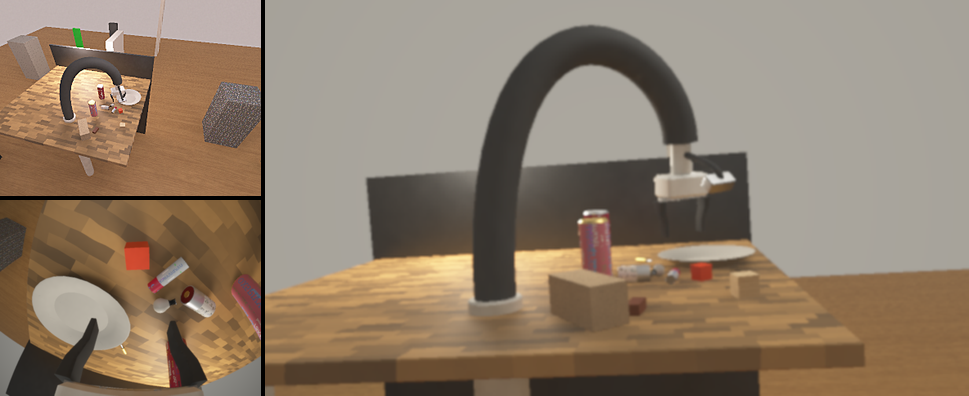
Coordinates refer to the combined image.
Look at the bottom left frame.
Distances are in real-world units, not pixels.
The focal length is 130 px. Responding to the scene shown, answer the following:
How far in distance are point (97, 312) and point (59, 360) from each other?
0.384m

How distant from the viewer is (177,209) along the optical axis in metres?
0.129

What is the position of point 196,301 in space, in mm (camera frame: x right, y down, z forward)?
(100, 6, 179)

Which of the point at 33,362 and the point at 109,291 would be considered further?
the point at 33,362

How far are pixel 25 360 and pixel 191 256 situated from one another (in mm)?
607

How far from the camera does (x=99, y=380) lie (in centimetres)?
48.6

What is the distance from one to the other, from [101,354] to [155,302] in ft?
0.882

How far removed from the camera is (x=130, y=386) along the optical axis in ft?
1.780

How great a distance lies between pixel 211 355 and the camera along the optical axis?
367mm

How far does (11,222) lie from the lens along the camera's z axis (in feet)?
2.657

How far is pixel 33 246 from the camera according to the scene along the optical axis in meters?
0.165

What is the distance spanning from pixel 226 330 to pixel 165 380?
438 millimetres

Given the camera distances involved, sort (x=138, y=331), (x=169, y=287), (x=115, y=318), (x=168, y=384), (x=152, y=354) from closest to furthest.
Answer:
(x=169, y=287)
(x=115, y=318)
(x=138, y=331)
(x=152, y=354)
(x=168, y=384)

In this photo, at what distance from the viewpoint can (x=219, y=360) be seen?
40.3 centimetres

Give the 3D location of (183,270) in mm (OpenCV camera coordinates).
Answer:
(72, -37, 165)

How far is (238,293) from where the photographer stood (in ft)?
0.553

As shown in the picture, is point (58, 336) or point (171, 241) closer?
point (171, 241)
